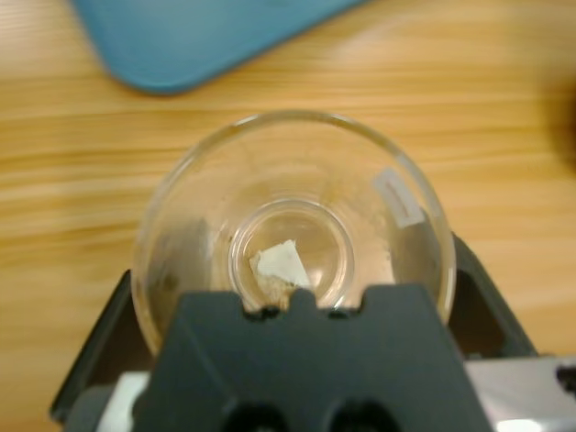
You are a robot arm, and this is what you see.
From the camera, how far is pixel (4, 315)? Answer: ~12.9 centimetres.
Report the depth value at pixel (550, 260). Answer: ~15.6 centimetres.
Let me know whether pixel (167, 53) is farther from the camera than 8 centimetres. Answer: Yep.
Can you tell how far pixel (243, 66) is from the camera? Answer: ~15.8 centimetres.
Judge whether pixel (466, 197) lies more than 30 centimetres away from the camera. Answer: Nope.
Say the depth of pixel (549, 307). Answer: ~15.2 centimetres.
